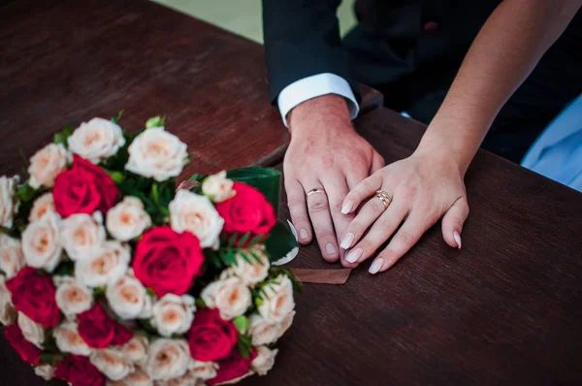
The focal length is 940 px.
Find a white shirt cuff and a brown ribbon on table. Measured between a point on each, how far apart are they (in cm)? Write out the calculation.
White shirt cuff: pixel (314, 91), depth ≈ 116.2 cm
Brown ribbon on table: pixel (321, 275), depth ≈ 92.4 cm
Gap in the image plane ≈ 20.8 cm
Depth gap = 116.2 - 92.4 = 23.8 cm
Straight-line distance = √(gap in the image plane² + depth gap²) = √(20.8² + 23.8²) = 31.6 cm
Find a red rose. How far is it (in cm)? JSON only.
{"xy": [168, 261], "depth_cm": 74.1}
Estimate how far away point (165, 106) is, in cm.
117.8
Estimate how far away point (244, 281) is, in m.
0.77
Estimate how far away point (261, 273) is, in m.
0.77
